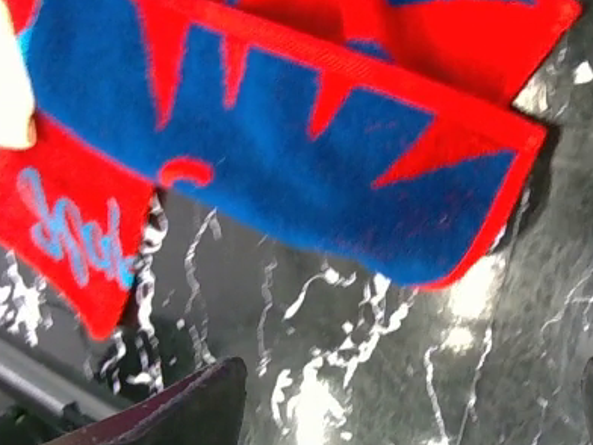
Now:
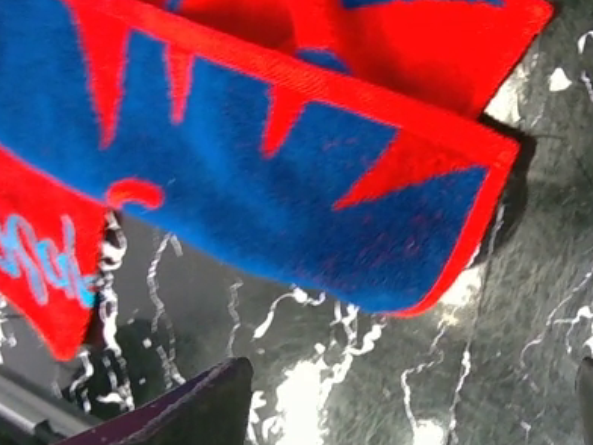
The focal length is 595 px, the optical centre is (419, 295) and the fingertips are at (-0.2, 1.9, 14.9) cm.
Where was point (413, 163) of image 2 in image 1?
[448, 147]
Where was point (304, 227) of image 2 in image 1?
[345, 202]
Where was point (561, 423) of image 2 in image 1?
[577, 399]
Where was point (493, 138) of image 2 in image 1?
[522, 124]
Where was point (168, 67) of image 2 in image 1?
[224, 56]
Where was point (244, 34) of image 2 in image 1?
[297, 25]
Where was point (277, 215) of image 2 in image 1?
[320, 191]
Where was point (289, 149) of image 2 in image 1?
[334, 131]
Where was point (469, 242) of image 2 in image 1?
[497, 220]
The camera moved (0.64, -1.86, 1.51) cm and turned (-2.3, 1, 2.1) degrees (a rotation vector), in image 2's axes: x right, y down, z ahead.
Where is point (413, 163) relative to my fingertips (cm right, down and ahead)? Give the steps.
Match in image 1: (448, 147)
Lens distortion: small
Corrected for the turn = (448, 147) rotated by (2.3, -1, -2.1) degrees = (432, 121)
Shift in y = 121 - 163 = -42 px
Pixels from centre = 121 - 295 = -174 px
Depth = (focal length · move down - pixels from centre · move ahead) / shift = (595 · (-1.86) - (-174) · 1.51) / (-42) = (-1106.7 - (-262.74)) / (-42) = -843.96 / (-42) = 20.1 cm
Right of the camera = (x - centre x) · depth / focal length = (413 - 419) · 20.1 / 595 = -0.2 cm
Down from the camera = (y - centre y) · depth / focal length = (163 - 295) · 20.1 / 595 = -4.5 cm
From the fingertips = (right, down, depth) - fingertips = (-0.2, -4.5, 20.1) - (-0.2, 1.9, 14.9) = (0.0, -6.4, 5.2) cm
Would the fingertips close on that exact spot? no
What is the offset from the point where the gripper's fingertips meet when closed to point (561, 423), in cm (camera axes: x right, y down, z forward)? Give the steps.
Match in image 1: (577, 399)
Lens distortion: small
Corrected for the turn = (577, 399) rotated by (2.3, -1, -2.1) degrees = (568, 369)
Shift in y = 369 - 423 = -54 px
Pixels from centre = 369 - 295 = 74 px
Depth = (focal length · move down - pixels from centre · move ahead) / shift = (595 · (-1.86) - 74 · 1.51) / (-54) = (-1106.7 - 111.74) / (-54) = -1218.44 / (-54) = 22.6 cm
Right of the camera = (x - centre x) · depth / focal length = (561 - 419) · 22.6 / 595 = 5.4 cm
Down from the camera = (y - centre y) · depth / focal length = (423 - 295) · 22.6 / 595 = 4.9 cm
From the fingertips = (right, down, depth) - fingertips = (5.4, 4.9, 22.6) - (-0.2, 1.9, 14.9) = (5.6, 3.0, 7.7) cm
Would the fingertips close on that exact spot? no
